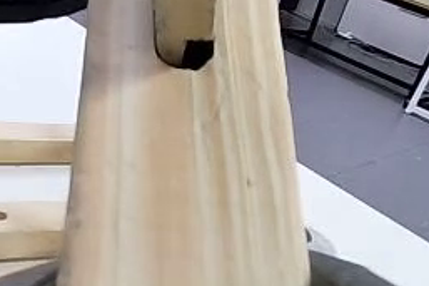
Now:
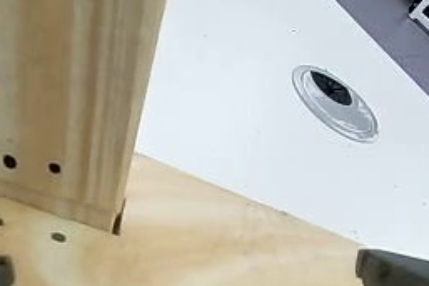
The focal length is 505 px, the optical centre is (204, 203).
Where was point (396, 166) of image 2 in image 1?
hidden
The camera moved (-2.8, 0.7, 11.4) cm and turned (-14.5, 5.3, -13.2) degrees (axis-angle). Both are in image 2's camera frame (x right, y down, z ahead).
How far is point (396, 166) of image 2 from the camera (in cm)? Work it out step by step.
Match in image 1: hidden, so can't triangulate
Depth ≈ 32.0 cm
